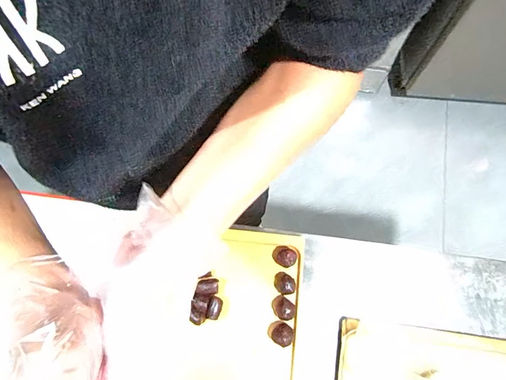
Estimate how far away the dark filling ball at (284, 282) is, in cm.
56.7
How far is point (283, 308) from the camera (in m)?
0.542
